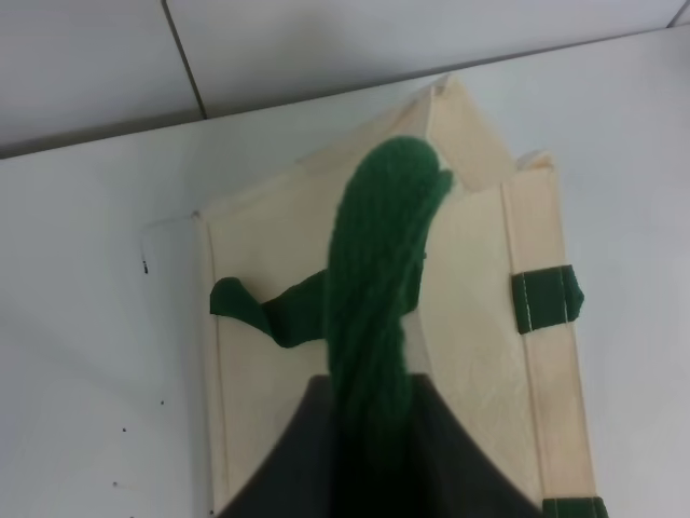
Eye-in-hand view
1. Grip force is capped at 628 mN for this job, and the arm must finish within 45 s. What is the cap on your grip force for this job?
628 mN
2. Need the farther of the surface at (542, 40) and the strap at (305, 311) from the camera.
surface at (542, 40)
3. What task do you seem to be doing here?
Handling a cloth bag
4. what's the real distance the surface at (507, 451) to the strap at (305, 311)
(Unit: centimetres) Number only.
16.6
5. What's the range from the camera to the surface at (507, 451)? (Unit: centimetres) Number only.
44.4
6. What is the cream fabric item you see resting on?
The cream fabric item is on a pale, flat surface.
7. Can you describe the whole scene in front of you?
A cream fabric item with dark green strips lies on a pale, flat surface that has a few small dark marks. A green strip rises toward the camera in the middle, and dark, blurry gripper parts show at the bottom. A white panelled surface runs along the top of the view.
